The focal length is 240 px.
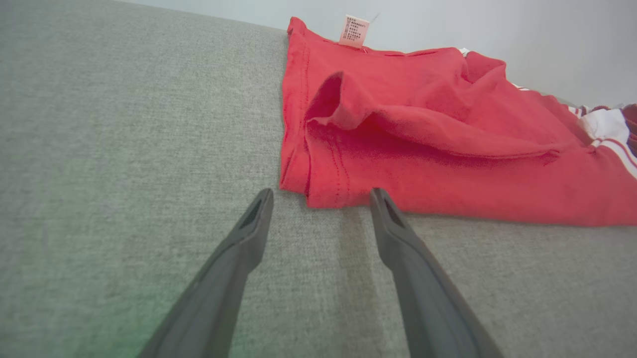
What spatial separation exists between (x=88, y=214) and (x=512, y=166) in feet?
0.793

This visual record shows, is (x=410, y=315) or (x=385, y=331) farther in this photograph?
(x=385, y=331)

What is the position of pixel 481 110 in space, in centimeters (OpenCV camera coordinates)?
(14.9, -7.2, 21.7)

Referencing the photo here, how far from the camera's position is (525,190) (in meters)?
0.159

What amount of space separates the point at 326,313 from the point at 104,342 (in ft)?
0.239

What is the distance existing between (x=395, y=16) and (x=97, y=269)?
1.772ft

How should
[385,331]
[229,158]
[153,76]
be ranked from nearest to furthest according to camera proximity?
[385,331], [229,158], [153,76]

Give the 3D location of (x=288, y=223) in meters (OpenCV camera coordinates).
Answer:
(-0.014, 0.015, 0.109)

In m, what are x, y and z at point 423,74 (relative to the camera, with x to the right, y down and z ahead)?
(0.100, -0.111, 0.230)

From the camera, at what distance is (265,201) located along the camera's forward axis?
95 mm

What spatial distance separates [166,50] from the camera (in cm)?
16.5

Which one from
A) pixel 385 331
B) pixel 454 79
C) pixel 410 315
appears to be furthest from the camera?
pixel 454 79

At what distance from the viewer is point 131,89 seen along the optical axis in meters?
0.132

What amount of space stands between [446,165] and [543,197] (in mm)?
79

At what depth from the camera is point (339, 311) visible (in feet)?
0.308

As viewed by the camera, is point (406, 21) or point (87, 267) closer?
point (87, 267)

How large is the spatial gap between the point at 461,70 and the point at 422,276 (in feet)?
0.833

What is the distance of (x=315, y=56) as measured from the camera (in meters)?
0.206

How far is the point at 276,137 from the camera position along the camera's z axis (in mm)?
136

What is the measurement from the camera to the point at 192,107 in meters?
0.134

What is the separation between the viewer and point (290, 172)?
0.114 meters

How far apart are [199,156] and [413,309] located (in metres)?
0.109
